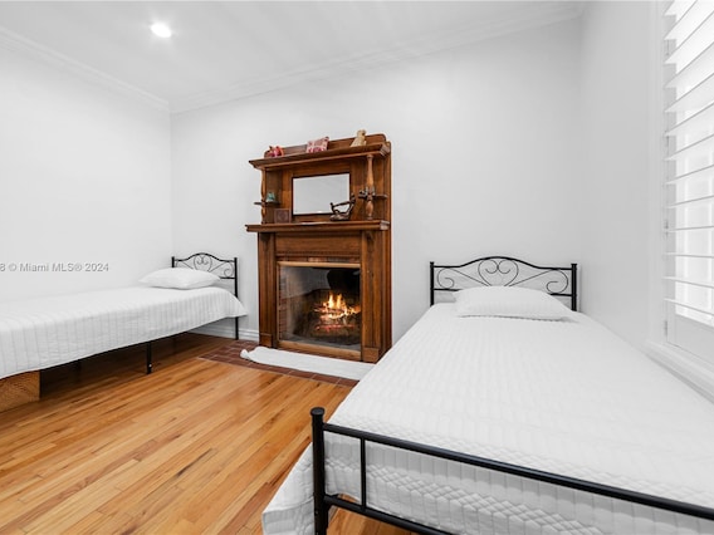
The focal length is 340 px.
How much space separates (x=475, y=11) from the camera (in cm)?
252

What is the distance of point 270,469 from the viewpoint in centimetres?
158

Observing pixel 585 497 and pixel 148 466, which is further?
pixel 148 466

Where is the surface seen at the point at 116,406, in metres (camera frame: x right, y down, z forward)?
(-1.55, 0.90, 2.16)

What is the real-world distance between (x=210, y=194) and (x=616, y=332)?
383cm

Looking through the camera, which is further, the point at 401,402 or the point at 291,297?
the point at 291,297

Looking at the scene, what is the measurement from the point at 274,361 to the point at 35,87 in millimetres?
3144

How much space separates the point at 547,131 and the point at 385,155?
124 cm

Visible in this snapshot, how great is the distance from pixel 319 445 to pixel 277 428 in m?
1.14

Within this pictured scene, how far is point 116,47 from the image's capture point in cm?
287

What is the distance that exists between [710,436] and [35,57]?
184 inches

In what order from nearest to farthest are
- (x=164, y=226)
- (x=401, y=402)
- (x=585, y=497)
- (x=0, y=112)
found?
(x=585, y=497), (x=401, y=402), (x=0, y=112), (x=164, y=226)

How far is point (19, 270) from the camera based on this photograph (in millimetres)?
2788

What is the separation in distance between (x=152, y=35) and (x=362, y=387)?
3261 millimetres

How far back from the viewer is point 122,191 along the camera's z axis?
11.7 ft

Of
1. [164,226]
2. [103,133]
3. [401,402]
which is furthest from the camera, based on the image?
[164,226]

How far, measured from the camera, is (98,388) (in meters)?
2.43

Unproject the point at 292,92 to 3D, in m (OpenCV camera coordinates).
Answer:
(-0.65, -1.76, 3.40)

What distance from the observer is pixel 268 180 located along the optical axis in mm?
3363

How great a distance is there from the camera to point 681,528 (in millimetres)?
667

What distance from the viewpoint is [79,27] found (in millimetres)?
2603

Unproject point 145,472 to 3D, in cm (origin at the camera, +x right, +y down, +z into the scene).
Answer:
(-96, 93, 153)

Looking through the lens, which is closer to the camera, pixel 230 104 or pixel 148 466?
pixel 148 466
